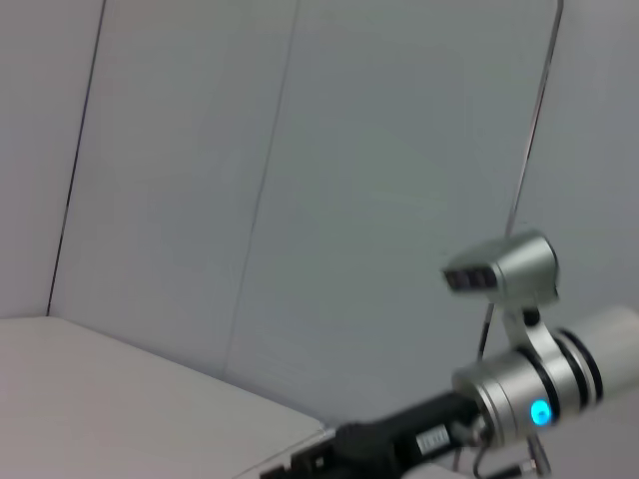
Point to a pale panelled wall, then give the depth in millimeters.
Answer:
[301,199], 906 millimeters

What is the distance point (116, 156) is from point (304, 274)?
0.410m

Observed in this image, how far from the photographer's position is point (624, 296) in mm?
722

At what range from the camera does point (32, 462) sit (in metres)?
0.589

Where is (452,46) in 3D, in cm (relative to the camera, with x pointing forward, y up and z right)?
(81.6, 26.3, 18.6)

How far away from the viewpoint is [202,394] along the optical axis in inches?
34.37

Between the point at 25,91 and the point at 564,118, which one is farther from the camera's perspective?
the point at 25,91

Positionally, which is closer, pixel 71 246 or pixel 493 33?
pixel 493 33

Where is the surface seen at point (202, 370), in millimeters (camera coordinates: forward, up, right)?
(972, -204, -177)

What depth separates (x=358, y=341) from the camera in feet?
2.826

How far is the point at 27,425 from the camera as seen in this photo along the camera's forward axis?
2.177 ft

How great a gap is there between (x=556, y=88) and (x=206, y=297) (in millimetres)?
588

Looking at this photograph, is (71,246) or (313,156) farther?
(71,246)

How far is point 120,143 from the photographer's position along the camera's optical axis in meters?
1.051

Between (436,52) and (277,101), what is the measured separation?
0.812ft

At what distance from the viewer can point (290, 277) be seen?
911 mm

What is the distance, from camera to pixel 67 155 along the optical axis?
3.478ft

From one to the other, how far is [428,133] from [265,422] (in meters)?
0.449
